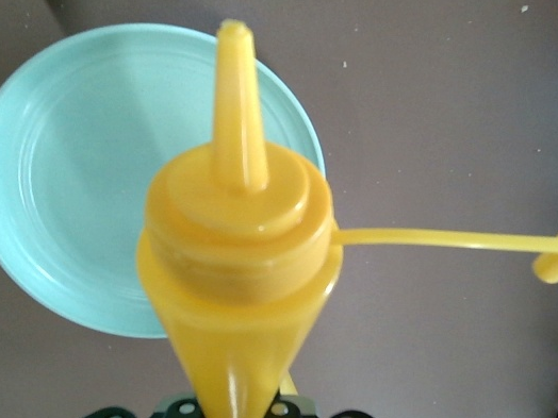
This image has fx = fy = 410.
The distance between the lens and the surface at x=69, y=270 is 260 mm.
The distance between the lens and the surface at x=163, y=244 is 124 mm.
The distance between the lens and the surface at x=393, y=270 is 348 mm.
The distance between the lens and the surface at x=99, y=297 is 270 mm.
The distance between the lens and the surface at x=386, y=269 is 345 mm.
